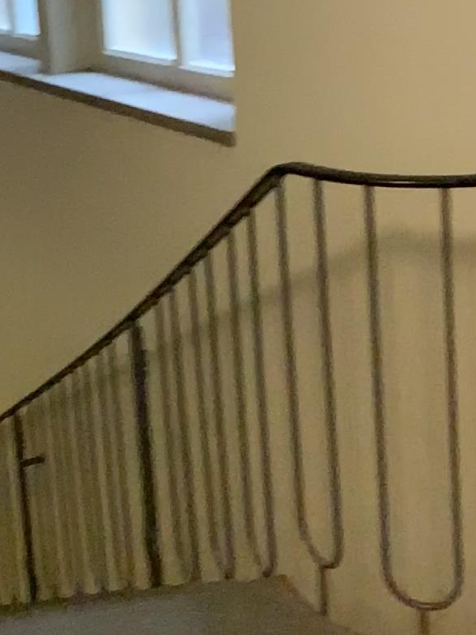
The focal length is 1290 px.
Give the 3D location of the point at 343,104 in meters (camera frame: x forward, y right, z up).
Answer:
(3.02, 0.25, 0.50)

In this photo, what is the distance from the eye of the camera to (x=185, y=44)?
178 inches

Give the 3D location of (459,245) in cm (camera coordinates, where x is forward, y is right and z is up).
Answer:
(273, 46, 15)

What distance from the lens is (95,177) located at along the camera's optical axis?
14.7 feet

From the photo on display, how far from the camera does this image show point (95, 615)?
108 inches

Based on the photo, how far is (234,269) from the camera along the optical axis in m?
3.57

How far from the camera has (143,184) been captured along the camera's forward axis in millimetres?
4183

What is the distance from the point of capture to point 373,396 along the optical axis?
3.13 m

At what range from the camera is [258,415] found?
10.4 feet

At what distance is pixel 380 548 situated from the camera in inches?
128

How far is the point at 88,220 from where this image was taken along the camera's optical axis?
4564mm

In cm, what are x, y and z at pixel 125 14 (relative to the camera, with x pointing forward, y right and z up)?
(483, -43, 116)
